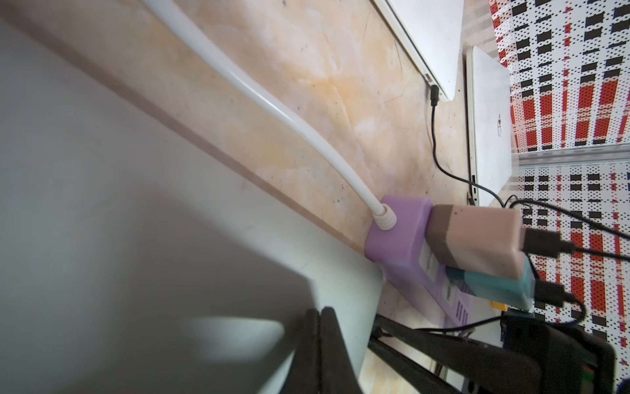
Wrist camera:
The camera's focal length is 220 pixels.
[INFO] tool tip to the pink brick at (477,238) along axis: 3.6 centimeters
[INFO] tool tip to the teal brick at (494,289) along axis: 4.3 centimeters
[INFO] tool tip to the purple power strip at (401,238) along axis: 4.9 centimeters
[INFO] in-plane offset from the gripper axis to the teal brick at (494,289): right 11.9 centimeters, down 3.2 centimeters
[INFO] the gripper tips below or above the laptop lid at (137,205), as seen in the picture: below
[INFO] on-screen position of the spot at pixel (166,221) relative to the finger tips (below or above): above
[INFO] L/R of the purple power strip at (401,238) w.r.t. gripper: right
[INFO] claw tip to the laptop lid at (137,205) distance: 7.7 centimeters
